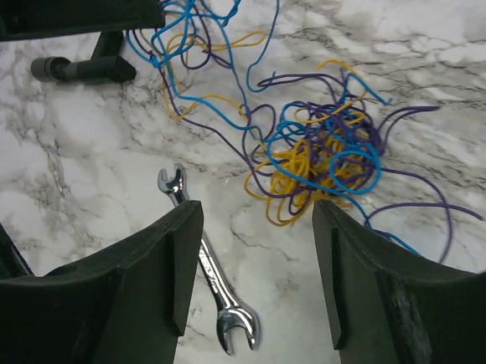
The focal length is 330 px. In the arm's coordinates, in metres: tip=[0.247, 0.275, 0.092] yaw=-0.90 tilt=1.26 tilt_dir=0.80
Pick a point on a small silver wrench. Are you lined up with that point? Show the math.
Small silver wrench: pixel (219, 298)
Where the gripper would land if lowered straight down: (305, 233)
Offset right in the image ≈ -0.062 m
Offset up in the image ≈ -0.039 m
Image right, in the arm's axes = (cos(yaw), sin(yaw)) = (cos(-0.90), sin(-0.90)) = (0.622, -0.783)
Image up, in the arm's axes = (-sin(yaw), cos(yaw)) = (0.783, 0.622)
Move = offset right × image right + offset up × image up = -0.062 × (0.622, -0.783) + (-0.039) × (0.783, 0.622) = (-0.069, 0.024) m
New position = tip + move = (0.247, 0.275) + (-0.069, 0.024) = (0.178, 0.299) m
Distance to move = √((-0.069)² + 0.024²) = 0.073 m
Lined up (within 0.02 m)? 0.073 ≥ 0.02, so no
